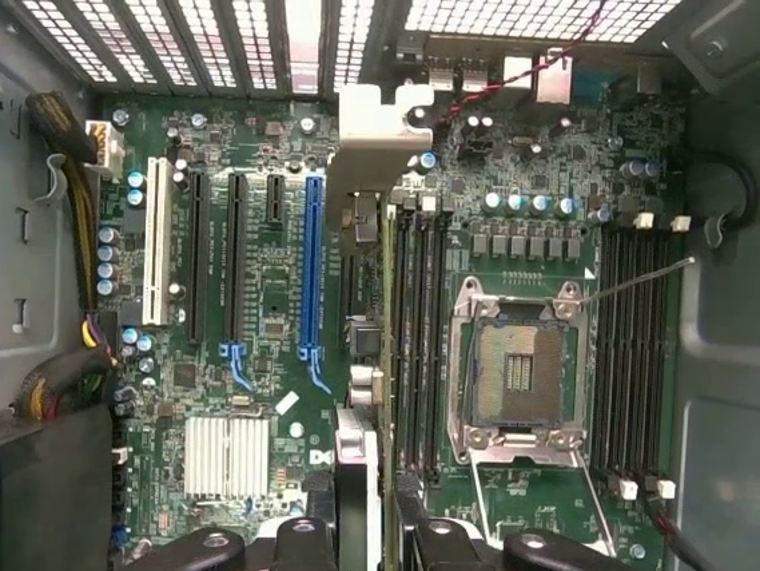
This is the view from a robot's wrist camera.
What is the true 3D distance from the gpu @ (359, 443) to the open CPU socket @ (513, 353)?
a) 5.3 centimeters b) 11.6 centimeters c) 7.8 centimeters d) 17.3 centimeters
d) 17.3 centimeters

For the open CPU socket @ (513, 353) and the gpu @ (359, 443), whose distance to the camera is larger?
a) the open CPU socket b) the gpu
a) the open CPU socket

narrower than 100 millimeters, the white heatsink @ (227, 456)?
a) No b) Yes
b) Yes

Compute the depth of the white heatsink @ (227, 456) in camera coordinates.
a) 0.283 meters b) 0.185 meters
a) 0.283 meters

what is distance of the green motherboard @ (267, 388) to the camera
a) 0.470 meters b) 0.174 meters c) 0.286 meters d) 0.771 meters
c) 0.286 meters

